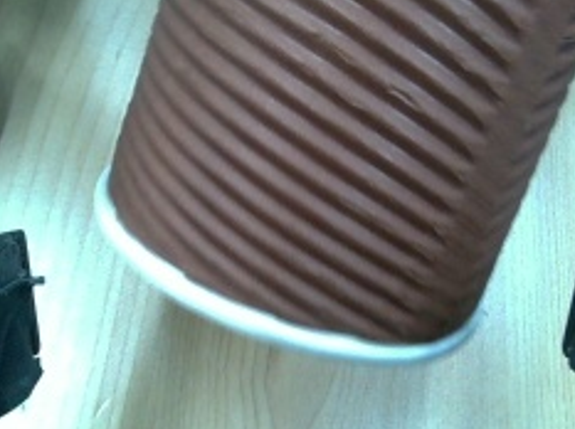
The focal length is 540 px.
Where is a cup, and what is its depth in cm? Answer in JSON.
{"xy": [359, 70], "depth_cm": 7.5}
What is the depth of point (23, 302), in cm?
7.7
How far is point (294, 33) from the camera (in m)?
0.075
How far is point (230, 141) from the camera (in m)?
0.082
